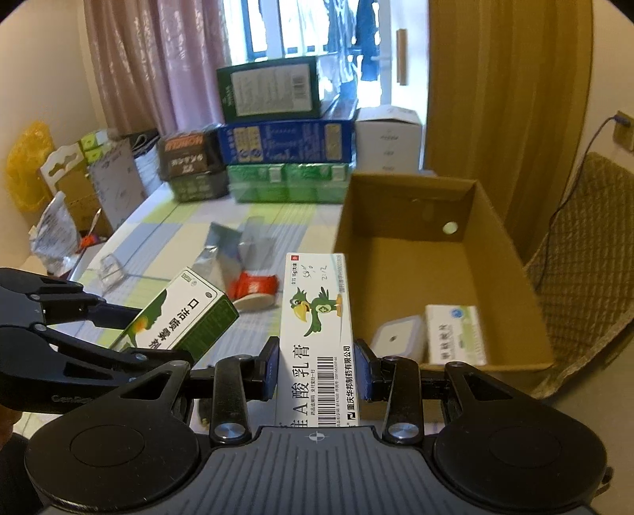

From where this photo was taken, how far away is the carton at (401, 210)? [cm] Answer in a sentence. The distance between the lens and the carton at (401, 210) is 47 centimetres.
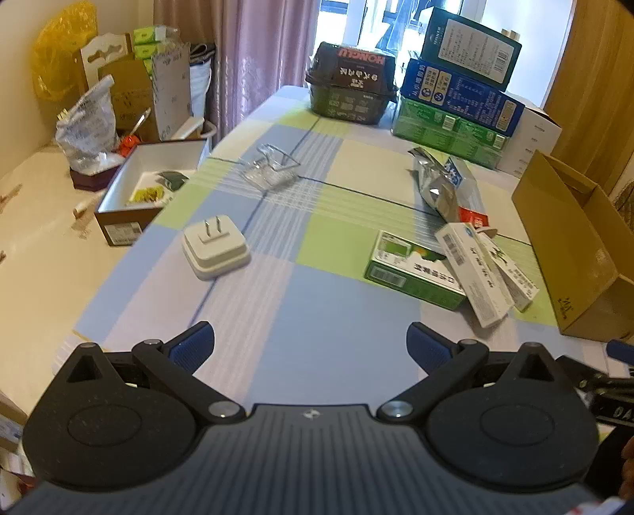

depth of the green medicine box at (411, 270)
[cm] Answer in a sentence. Along the camera's viewing axis, the green medicine box at (411, 270) is 29 centimetres out.
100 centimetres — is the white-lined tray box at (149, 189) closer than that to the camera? yep
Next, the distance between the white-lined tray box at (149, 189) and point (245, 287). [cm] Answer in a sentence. The distance of the white-lined tray box at (149, 189) from point (245, 287) is about 65 centimetres.
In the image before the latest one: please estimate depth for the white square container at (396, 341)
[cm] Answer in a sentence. Along the camera's viewing axis, the white square container at (396, 341) is 31 centimetres out.
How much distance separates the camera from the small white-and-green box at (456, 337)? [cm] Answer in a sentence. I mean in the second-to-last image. From where the picture was taken, the small white-and-green box at (456, 337) is about 33 centimetres away.
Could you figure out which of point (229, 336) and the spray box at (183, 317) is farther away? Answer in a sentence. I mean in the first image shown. Of point (229, 336) and the spray box at (183, 317), the one sitting further away is point (229, 336).
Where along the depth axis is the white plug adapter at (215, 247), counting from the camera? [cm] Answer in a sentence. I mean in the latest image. The camera depth at the white plug adapter at (215, 247) is 28 centimetres.
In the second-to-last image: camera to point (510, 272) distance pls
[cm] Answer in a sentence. In camera coordinates, point (510, 272) has a depth of 29 centimetres.
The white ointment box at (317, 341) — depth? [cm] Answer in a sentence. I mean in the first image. Along the camera's viewing axis, the white ointment box at (317, 341) is 13 centimetres out.
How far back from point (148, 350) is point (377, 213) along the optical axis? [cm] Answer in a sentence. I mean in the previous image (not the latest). Behind point (148, 350), at a greater camera distance, sits point (377, 213), by 33 centimetres.
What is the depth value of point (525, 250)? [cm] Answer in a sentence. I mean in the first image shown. The estimated depth of point (525, 250) from the camera is 82 centimetres.
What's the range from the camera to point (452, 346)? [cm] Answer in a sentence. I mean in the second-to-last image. The camera depth at point (452, 346) is 32 centimetres.
